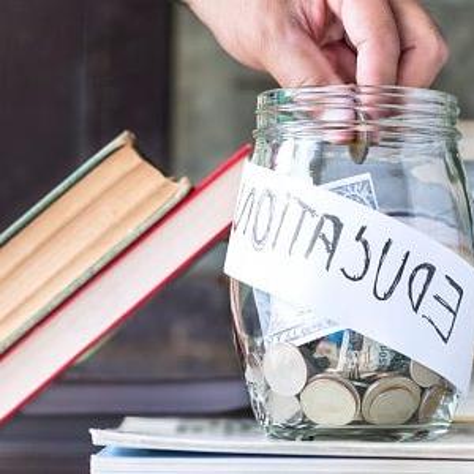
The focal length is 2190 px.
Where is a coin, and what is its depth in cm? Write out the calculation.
Pixel: (329, 400)
Endpoints: (300, 392), (357, 408)
Span in pixels = √((357 - 300)² + (408 - 392)²) = 59 px
Physical span ≈ 2.4 cm
Depth = focal length · physical span / span in pixels = 2190 · 2.4 / 59 = 89.1 cm
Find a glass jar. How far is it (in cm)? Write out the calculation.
Pixel: (392, 184)
Endpoints: (332, 433), (376, 89)
Span in pixels = √((376 - 332)² + (433 - 89)²) = 347 px
Physical span ≈ 14.3 cm
Depth = focal length · physical span / span in pixels = 2190 · 14.3 / 347 = 90.3 cm
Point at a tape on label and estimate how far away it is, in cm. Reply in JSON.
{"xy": [357, 270], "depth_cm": 87.8}
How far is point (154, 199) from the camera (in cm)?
94.9
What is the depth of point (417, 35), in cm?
96.5
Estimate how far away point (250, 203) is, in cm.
90.7
